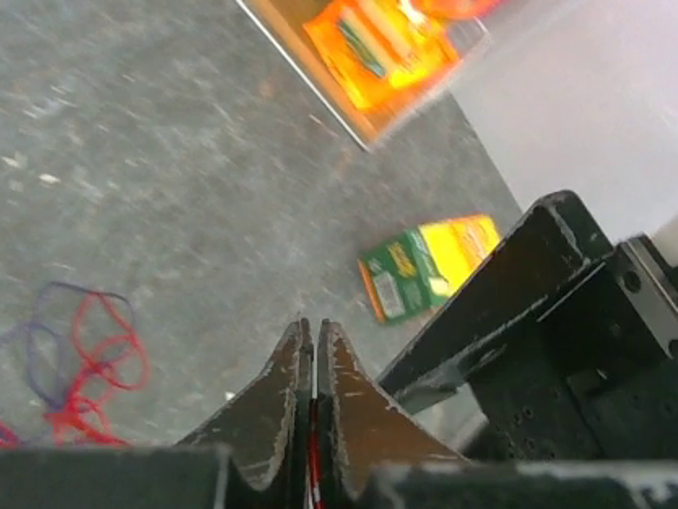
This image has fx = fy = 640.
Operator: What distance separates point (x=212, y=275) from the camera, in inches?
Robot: 19 inches
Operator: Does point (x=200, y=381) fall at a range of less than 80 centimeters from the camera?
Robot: yes
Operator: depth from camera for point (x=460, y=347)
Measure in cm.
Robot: 18 centimeters
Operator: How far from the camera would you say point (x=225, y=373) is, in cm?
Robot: 47 centimeters
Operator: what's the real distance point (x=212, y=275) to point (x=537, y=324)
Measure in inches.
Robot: 13 inches
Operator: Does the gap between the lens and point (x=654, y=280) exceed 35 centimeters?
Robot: no
